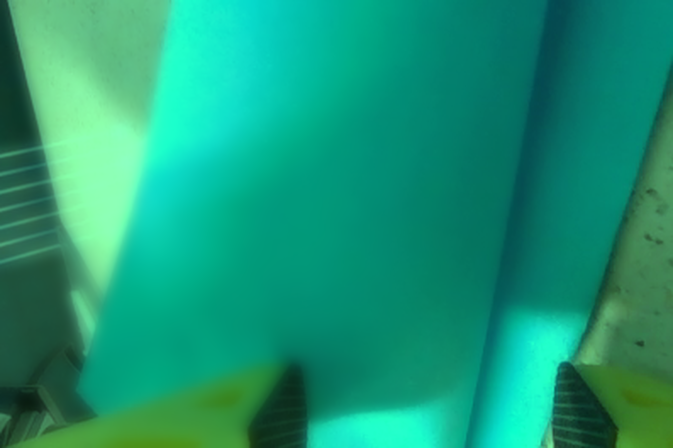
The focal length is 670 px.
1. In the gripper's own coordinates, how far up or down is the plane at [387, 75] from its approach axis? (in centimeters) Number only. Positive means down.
-4.3
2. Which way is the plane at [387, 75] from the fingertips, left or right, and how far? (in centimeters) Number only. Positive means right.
-0.6
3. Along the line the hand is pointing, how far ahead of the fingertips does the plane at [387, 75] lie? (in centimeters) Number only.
1.2
